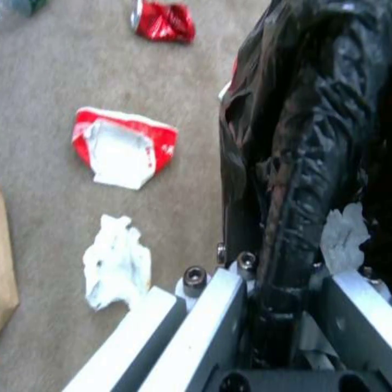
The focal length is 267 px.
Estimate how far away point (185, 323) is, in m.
0.08
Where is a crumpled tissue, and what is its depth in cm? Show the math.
Position in the image: (116, 263)
Edge pixels: (83, 262), (151, 260)
Size in pixels = sqrt((151 - 83)^2 + (262 - 260)^2) = 68 px
Physical size: about 9.0 cm
Depth = focal length * physical size / size in pixels = 267 * 9.0 / 68 = 35.3 cm
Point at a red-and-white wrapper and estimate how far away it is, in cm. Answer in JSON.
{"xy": [122, 148], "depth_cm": 41.1}
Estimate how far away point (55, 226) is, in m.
0.37
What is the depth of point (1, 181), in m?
0.37
